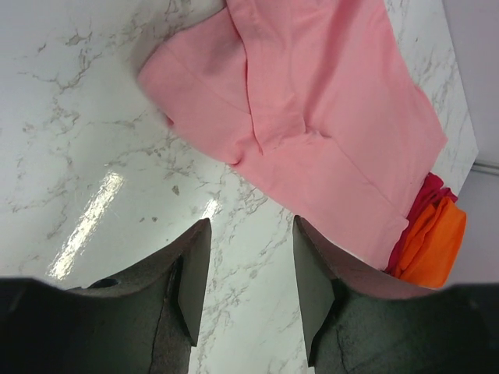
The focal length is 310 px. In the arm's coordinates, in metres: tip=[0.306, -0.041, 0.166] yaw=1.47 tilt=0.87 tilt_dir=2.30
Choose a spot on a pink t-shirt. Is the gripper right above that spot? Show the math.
Pink t-shirt: at (295, 91)
Spot straight below the gripper: (140, 171)
Error right in the image ≈ 0.184 m
Error up in the image ≈ 0.069 m
Image right, in the arm's axes = (cos(yaw), sin(yaw)) = (cos(1.47), sin(1.47)) = (0.101, 0.995)
Image up, in the arm's axes = (-sin(yaw), cos(yaw)) = (-0.995, 0.101)
Move = error right × image right + error up × image up = 0.184 × (0.101, 0.995) + 0.069 × (-0.995, 0.101) = (-0.050, 0.190) m
Target = tip + move = (0.306, -0.041) + (-0.050, 0.190) = (0.256, 0.149) m
Distance to move = √((-0.050)² + 0.190²) = 0.196 m
Lined up (within 0.02 m)? 0.196 ≥ 0.02, so no
